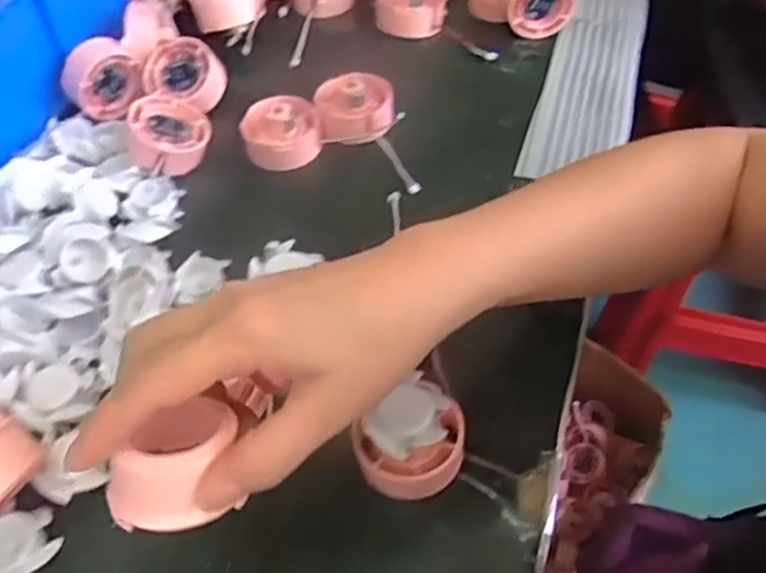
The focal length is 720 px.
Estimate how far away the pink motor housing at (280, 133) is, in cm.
50.6
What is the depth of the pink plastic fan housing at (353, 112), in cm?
51.9
